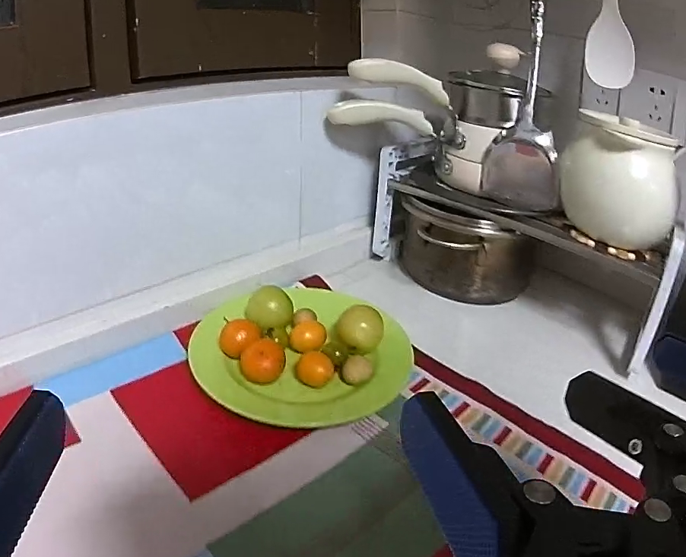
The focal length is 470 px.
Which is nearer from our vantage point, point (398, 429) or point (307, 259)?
point (398, 429)

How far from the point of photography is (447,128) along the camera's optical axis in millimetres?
576

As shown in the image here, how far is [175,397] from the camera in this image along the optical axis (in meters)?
0.399

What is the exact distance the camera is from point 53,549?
23.9 centimetres

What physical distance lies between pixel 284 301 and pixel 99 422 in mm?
222

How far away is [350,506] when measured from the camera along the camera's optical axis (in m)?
0.319

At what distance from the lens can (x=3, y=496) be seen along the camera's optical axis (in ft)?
0.208

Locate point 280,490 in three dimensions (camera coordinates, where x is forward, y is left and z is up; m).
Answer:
(0.326, 0.041, -0.160)

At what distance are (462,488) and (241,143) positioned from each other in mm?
449

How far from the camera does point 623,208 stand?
1.394 feet

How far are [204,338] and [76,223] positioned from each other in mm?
172

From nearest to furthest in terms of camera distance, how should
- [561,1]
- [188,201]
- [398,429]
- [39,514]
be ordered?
[39,514]
[398,429]
[188,201]
[561,1]

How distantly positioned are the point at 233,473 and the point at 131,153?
294 mm

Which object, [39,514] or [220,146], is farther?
[220,146]

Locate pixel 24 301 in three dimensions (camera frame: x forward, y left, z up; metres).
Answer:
(0.352, 0.285, -0.023)

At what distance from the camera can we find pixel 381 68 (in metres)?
0.490

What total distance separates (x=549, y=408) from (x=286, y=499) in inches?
10.87

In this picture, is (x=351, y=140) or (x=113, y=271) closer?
(x=113, y=271)

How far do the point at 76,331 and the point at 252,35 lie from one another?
1.303 feet

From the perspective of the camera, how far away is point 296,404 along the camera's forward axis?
0.403 meters

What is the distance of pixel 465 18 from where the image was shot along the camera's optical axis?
57.8 centimetres

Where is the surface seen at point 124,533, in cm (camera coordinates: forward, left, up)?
(26.6, 14.3, -18.3)

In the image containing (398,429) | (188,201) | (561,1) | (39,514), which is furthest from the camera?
(561,1)
